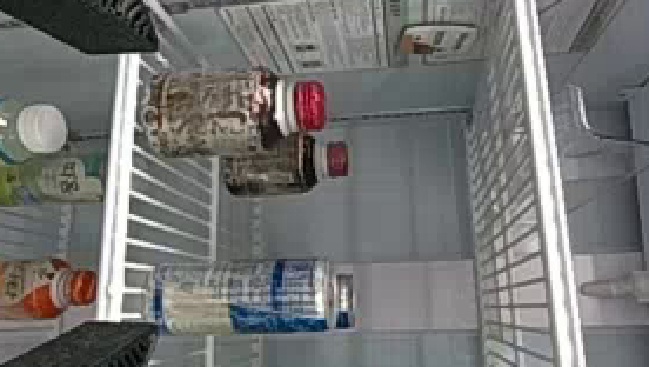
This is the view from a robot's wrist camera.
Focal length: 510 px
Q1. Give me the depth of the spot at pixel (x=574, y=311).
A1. About 28.3 centimetres

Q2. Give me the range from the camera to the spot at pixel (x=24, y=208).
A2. About 66.7 centimetres

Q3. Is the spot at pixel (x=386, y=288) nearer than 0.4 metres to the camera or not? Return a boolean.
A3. False

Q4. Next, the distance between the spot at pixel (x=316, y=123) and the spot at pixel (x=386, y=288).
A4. About 32.1 centimetres

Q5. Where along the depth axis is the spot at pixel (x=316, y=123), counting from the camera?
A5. About 37.5 centimetres

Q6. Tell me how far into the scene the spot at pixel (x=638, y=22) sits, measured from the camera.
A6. About 45.6 centimetres

